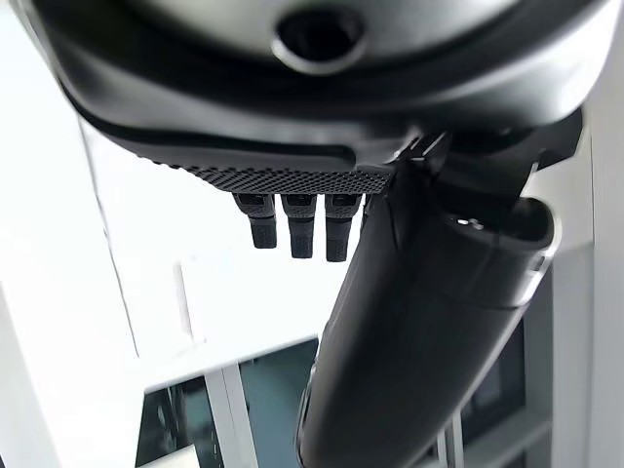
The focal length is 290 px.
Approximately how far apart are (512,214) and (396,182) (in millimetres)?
25

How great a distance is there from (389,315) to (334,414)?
0.125 feet

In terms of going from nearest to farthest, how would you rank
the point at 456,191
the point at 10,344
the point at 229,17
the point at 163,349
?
the point at 229,17 → the point at 456,191 → the point at 10,344 → the point at 163,349

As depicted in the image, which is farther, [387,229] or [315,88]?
[387,229]

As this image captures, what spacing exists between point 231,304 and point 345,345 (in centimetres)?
81.2

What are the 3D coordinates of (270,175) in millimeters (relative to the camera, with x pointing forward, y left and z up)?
(80, 15, 19)

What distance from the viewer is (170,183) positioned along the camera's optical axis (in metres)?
0.739

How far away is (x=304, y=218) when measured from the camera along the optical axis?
153mm

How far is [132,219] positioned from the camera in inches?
27.73

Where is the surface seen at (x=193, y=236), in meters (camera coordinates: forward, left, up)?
(0.772, 0.348, 0.024)

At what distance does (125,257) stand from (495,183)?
82.2 centimetres

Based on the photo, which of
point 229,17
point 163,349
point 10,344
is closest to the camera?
point 229,17

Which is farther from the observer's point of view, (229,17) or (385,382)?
(385,382)

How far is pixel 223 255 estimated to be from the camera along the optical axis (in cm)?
81.2

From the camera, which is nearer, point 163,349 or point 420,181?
point 420,181

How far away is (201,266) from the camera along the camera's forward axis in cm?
77.6

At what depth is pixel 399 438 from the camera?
8.4cm

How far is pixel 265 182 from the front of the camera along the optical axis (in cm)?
8.7

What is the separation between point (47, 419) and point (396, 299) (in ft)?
1.177

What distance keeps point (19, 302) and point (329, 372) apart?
0.327 m

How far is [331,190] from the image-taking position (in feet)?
0.324

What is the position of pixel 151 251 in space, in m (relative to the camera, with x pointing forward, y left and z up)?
(0.728, 0.431, -0.014)

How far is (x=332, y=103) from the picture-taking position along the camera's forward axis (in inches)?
1.88
